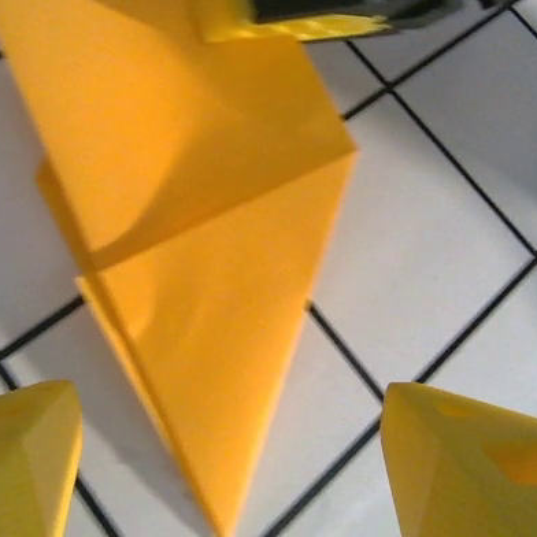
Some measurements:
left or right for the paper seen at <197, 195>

left

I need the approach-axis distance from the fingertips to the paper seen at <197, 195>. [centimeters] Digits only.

9.7

